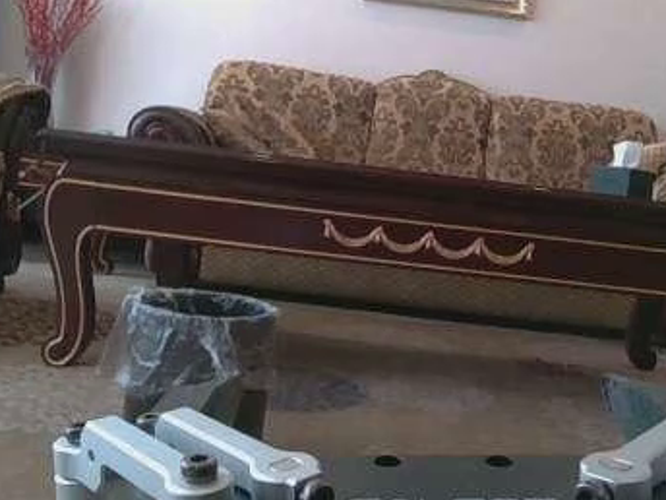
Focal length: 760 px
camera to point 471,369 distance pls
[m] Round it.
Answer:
About 2.07 metres from the camera.
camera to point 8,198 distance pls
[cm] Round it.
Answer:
About 233 centimetres.
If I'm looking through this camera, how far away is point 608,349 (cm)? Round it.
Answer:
Maybe 257 centimetres.
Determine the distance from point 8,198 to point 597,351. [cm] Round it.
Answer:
Roughly 193 centimetres in a straight line.
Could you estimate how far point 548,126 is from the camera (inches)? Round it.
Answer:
Roughly 130 inches from the viewpoint.
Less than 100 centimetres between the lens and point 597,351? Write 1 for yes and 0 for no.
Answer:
0
